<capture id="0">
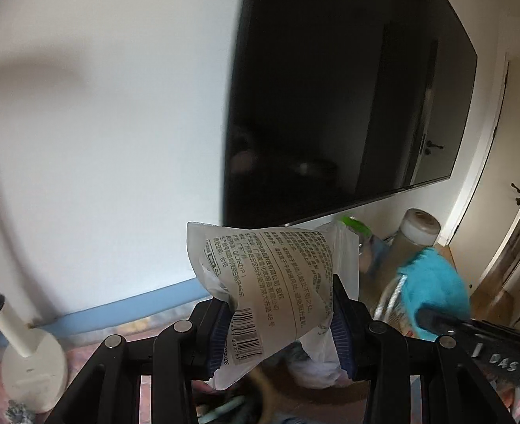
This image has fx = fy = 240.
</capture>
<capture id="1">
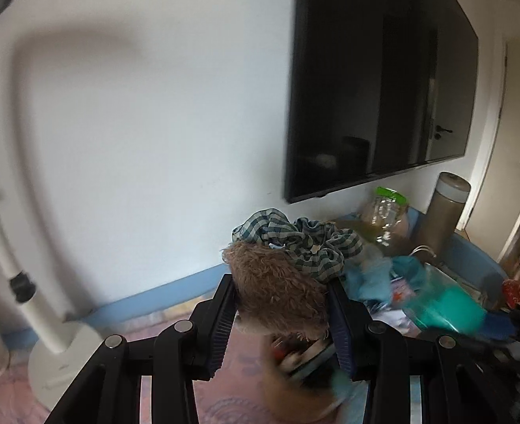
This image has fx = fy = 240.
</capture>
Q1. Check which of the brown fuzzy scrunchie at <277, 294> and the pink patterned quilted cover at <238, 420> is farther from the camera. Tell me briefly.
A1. The pink patterned quilted cover is farther.

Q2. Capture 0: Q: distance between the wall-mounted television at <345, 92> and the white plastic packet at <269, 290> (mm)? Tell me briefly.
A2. ~282 millimeters

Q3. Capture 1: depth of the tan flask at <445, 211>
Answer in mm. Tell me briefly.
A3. The tan flask at <445, 211> sits about 334 millimeters away.

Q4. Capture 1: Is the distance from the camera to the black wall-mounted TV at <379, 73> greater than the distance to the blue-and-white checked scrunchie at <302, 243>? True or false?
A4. True

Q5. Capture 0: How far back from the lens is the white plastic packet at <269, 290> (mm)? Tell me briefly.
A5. Roughly 89 millimeters.

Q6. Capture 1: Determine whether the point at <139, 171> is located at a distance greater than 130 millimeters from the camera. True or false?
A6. True

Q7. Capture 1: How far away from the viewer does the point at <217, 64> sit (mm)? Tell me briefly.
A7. The camera is 269 millimeters from the point at <217, 64>.

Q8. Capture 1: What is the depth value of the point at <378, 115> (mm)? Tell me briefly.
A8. Depth: 321 millimeters.

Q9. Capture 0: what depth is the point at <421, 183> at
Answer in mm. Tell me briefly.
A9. It's about 574 millimeters away.

